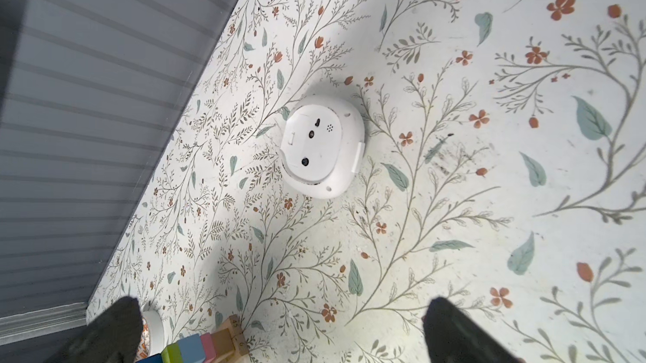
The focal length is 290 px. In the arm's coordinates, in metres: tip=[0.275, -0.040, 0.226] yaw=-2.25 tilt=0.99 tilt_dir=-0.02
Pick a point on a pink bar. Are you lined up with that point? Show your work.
Pink bar: pixel (207, 335)
Spot straight below the gripper: (455, 259)
Error right in the picture ~ -0.293 m
Error up in the picture ~ -0.103 m
Picture right, in the arm's axes = (cos(yaw), sin(yaw)) = (cos(-2.25), sin(-2.25)) = (-0.628, -0.778)
Picture up, in the arm's axes = (-sin(yaw), cos(yaw)) = (0.778, -0.628)
Move = error right * picture right + error up * picture up = -0.293 * (-0.628, -0.778) + (-0.103) * (0.778, -0.628) = (0.104, 0.293) m
New position = tip + move = (0.275, -0.040) + (0.104, 0.293) = (0.379, 0.253) m
Length of the move = sqrt(0.104**2 + 0.293**2) = 0.311 m
Lined up (within 0.02 m)? 0.311 >= 0.02, so no
